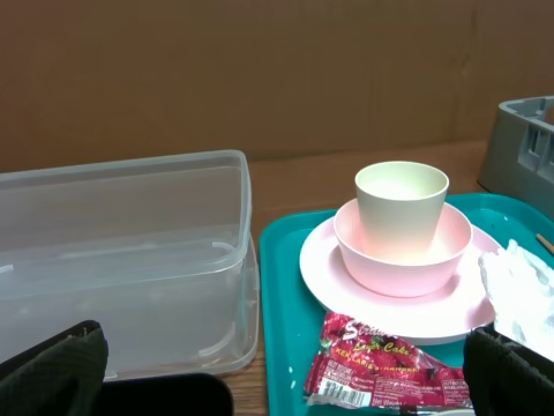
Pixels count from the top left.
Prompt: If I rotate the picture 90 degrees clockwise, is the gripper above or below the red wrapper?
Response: Above

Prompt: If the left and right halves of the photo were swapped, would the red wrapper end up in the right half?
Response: No

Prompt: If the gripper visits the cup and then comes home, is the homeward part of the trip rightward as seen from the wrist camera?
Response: No

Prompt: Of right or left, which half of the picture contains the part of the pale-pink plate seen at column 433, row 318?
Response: Right

